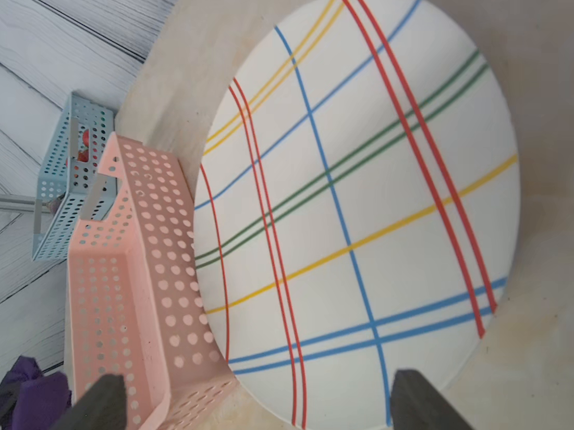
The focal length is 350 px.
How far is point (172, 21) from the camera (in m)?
0.489
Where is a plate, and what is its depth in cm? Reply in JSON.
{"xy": [367, 273], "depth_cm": 20.7}
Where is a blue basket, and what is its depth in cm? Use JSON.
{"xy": [78, 174], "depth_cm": 56.7}
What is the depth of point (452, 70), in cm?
18.1
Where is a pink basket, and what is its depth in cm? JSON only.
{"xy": [141, 334], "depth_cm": 43.8}
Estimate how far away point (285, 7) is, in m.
0.297
